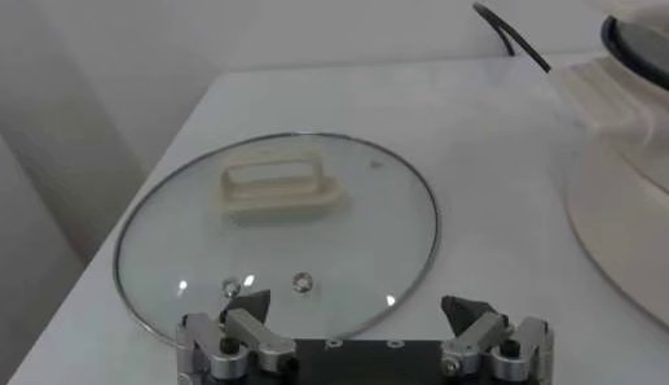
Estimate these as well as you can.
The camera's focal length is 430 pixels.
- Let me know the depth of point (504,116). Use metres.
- Somewhere near 0.500 metres.
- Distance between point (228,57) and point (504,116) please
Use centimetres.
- approx 40.6 centimetres
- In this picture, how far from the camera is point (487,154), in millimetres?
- It's roughly 441 millimetres from the lens.
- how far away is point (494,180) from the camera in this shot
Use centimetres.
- It's roughly 40.7 centimetres from the lens.
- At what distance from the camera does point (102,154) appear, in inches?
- Roughly 30.2 inches.
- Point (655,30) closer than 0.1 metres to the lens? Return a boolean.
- False
